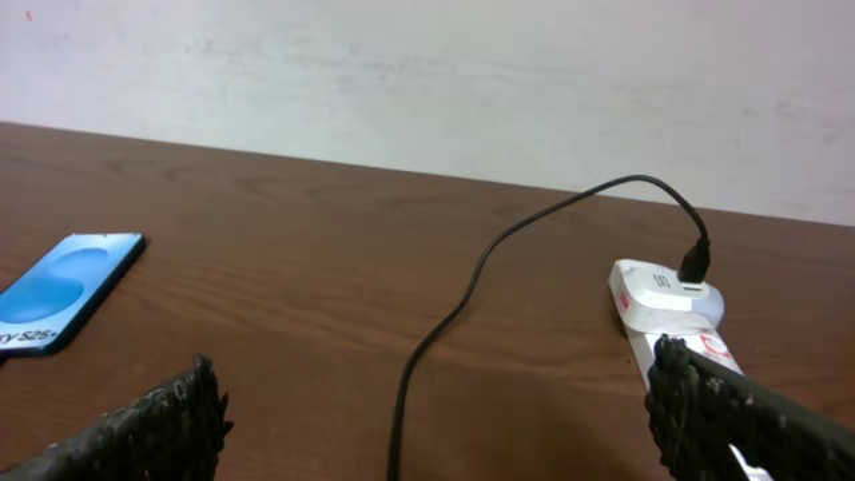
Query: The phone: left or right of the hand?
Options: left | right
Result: left
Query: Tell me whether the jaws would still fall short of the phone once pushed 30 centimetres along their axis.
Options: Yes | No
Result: No
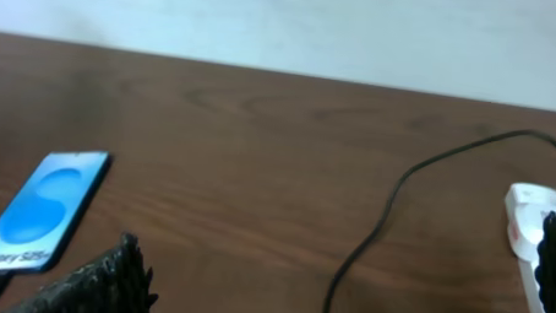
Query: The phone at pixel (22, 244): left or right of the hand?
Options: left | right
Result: left
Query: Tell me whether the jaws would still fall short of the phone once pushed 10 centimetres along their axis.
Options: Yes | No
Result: Yes
